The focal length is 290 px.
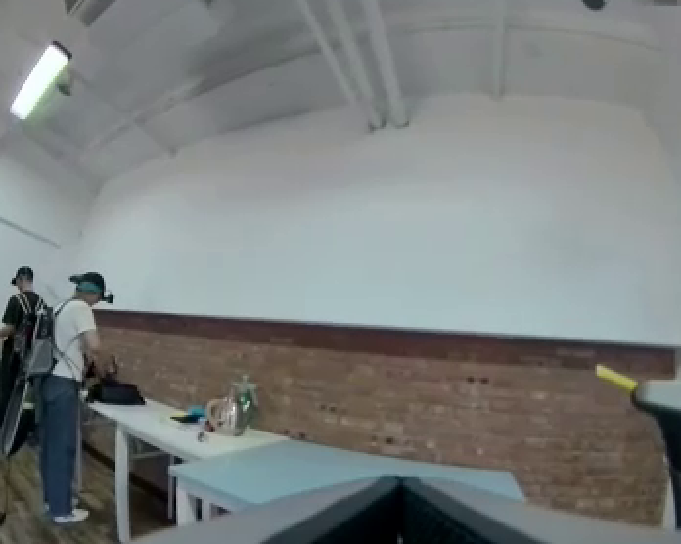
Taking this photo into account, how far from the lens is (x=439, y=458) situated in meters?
1.166

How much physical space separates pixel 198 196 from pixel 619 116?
3.055m

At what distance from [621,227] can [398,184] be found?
1227 millimetres

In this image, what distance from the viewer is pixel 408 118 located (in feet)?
6.180

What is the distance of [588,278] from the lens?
1.109 metres

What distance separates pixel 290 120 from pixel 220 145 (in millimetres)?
691

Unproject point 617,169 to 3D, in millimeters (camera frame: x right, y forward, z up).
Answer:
(1498, 1247, 678)

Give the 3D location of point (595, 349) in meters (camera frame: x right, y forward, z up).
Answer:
(1.230, 1.080, -0.325)

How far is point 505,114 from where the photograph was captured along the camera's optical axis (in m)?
1.640

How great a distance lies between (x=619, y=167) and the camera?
1.246 m

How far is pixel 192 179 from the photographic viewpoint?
2.531m

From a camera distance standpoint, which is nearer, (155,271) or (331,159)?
(331,159)

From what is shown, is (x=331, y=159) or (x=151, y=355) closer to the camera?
(x=331, y=159)

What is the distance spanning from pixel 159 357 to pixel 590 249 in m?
2.878

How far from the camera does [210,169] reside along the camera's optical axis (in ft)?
8.103

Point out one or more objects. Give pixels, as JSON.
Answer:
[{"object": "knife", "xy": [627, 378]}]

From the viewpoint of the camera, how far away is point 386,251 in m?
1.550

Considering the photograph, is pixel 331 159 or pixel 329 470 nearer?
pixel 329 470
